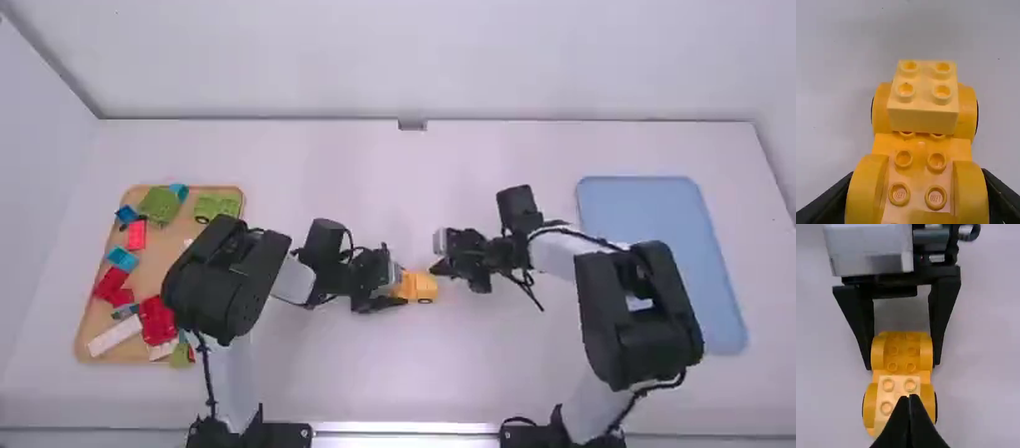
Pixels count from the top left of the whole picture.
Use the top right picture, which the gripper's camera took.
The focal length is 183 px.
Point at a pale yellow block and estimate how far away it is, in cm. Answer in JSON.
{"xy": [924, 120], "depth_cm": 8.5}
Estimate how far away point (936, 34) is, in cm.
18.6
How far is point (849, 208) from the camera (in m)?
0.068
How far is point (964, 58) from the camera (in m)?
0.162
